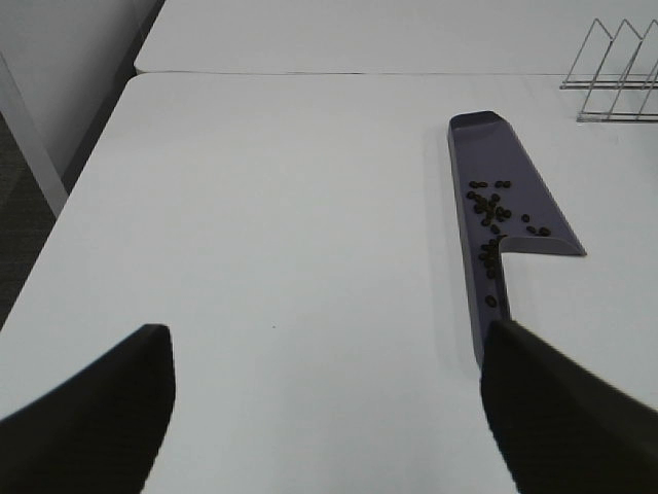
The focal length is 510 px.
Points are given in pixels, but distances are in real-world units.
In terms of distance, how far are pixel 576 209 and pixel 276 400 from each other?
0.34 m

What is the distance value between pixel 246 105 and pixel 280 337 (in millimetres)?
315

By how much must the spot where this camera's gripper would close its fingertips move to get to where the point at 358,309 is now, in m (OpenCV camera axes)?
(0.026, 0.040, 0.306)

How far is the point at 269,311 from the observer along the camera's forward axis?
424mm

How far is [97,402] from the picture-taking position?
0.08 meters

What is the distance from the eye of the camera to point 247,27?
0.73 meters

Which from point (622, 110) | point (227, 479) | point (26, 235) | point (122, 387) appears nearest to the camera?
point (122, 387)

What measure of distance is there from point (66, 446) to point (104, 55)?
721 mm

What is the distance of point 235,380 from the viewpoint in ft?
1.26

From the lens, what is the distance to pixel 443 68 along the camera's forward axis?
2.199ft

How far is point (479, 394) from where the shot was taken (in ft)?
1.25

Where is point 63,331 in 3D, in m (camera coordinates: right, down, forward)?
(-0.211, 0.086, 0.409)

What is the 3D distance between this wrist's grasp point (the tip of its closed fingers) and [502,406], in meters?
0.04

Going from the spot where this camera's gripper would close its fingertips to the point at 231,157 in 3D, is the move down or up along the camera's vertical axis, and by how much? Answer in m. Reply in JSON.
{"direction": "up", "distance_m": 0.104}

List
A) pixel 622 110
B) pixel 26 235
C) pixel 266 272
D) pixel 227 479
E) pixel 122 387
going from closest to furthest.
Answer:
1. pixel 122 387
2. pixel 227 479
3. pixel 266 272
4. pixel 622 110
5. pixel 26 235

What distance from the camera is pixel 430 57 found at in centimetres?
68.9

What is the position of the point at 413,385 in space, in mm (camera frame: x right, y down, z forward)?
(65, 121, 383)

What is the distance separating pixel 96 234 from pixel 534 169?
44.5cm

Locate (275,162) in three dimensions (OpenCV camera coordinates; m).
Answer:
(-0.056, -0.067, 0.546)

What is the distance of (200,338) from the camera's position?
1.335 ft

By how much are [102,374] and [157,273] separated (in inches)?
14.66

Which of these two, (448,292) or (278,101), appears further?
(278,101)

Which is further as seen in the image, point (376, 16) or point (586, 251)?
point (376, 16)

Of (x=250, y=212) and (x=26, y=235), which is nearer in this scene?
(x=250, y=212)

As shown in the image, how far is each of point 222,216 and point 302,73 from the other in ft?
0.85

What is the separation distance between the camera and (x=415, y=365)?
39.4 cm

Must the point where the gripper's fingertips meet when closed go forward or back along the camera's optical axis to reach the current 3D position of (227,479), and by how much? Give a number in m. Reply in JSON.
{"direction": "forward", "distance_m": 0.219}
